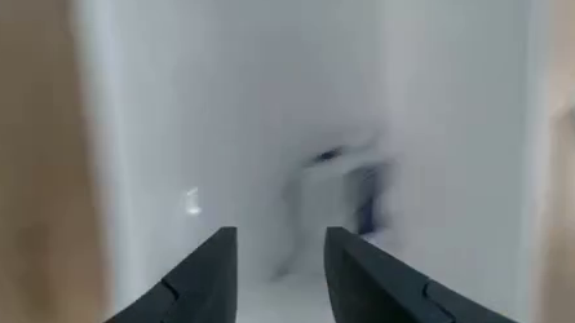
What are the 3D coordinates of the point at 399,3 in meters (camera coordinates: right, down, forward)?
(0.053, -0.076, 0.210)

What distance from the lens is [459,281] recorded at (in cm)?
24.1

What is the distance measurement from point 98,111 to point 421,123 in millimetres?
156

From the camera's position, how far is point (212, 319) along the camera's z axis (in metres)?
0.069

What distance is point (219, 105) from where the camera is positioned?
7.61 inches

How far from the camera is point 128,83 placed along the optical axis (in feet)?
0.597

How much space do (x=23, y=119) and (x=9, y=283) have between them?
3.02 inches

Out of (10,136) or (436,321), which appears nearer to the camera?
(436,321)

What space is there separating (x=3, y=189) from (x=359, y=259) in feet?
0.546

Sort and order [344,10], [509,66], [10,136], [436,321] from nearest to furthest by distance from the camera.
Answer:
[436,321] → [10,136] → [344,10] → [509,66]

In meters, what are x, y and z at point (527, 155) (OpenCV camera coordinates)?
(0.128, -0.003, 0.241)

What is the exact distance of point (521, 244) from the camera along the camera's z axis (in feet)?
0.813

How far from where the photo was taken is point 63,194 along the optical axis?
18.2 cm

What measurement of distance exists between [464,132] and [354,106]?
0.204 feet

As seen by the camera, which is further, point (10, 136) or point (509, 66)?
point (509, 66)

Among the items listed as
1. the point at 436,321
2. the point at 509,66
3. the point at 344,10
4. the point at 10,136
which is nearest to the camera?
the point at 436,321

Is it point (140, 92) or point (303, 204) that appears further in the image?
point (303, 204)

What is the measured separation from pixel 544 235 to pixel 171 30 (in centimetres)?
22.9

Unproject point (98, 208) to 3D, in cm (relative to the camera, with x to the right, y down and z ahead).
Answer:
(-8.7, 2.2, 18.6)

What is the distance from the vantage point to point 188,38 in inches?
7.33

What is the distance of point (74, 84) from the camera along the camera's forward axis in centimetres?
17.7

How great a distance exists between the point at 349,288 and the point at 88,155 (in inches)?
5.60

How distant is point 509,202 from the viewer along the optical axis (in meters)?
0.242
